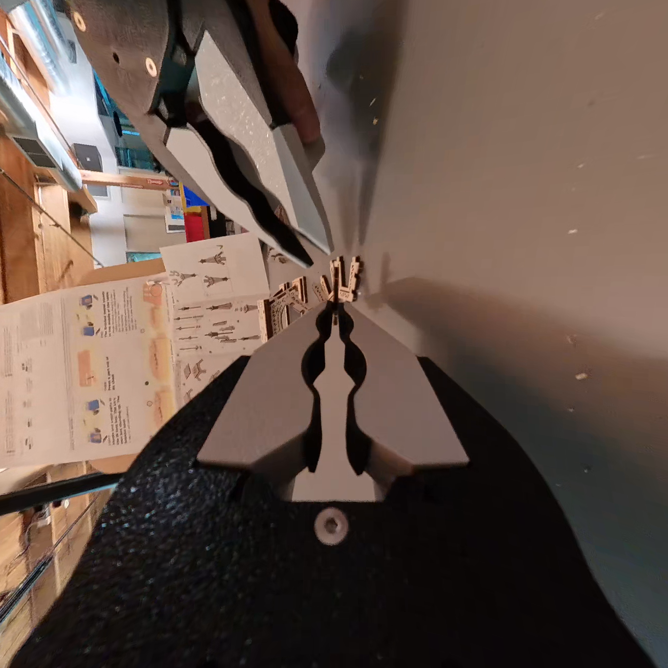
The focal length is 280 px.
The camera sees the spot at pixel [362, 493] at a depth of 0.205 m.
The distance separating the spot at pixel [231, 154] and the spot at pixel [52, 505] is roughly 6.212 m.
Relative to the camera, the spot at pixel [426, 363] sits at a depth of 0.094 m.
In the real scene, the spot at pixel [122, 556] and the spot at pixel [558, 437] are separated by 0.108 m, point to point.
